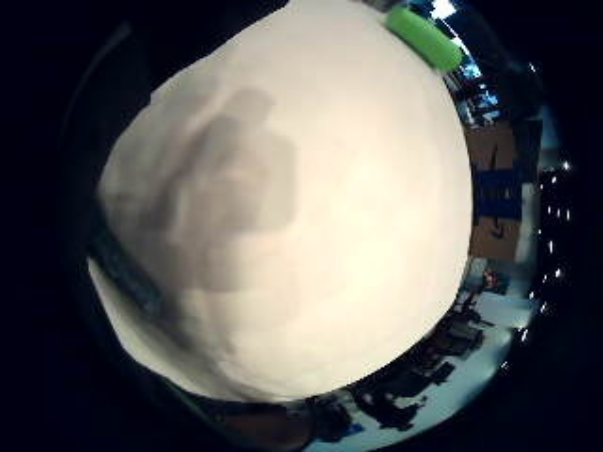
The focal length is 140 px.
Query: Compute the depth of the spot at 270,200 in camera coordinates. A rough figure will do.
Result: Approximately 71 mm.
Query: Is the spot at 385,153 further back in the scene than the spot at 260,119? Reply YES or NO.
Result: YES
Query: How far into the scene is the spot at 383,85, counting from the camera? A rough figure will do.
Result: Estimated at 93 mm.
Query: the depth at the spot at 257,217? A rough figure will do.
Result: Estimated at 70 mm.
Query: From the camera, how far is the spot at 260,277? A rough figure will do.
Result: Looks like 71 mm.
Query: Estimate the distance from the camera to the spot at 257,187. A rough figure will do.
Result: The camera is 69 mm from the spot at 257,187.
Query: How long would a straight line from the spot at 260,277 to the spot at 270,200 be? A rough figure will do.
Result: About 42 mm apart.
